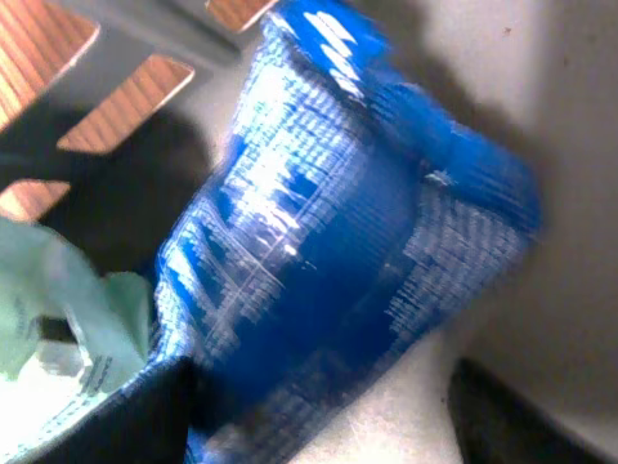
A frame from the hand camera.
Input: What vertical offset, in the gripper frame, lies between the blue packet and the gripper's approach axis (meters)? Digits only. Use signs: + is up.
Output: 0.045
